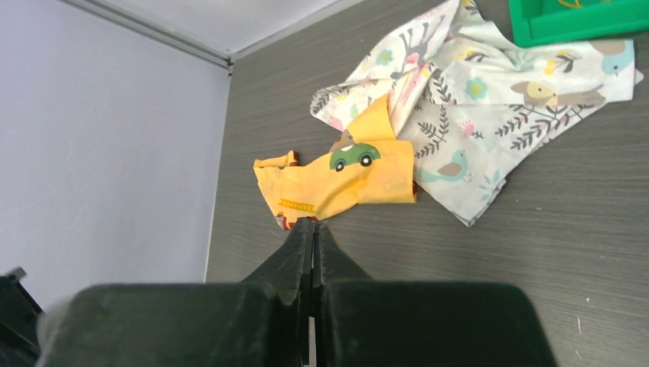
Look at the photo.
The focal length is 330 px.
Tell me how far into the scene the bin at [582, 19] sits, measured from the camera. 0.297 meters.
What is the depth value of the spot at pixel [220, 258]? Looks like 0.774 meters.
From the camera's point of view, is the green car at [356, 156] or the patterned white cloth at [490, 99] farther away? The farther one is the green car.
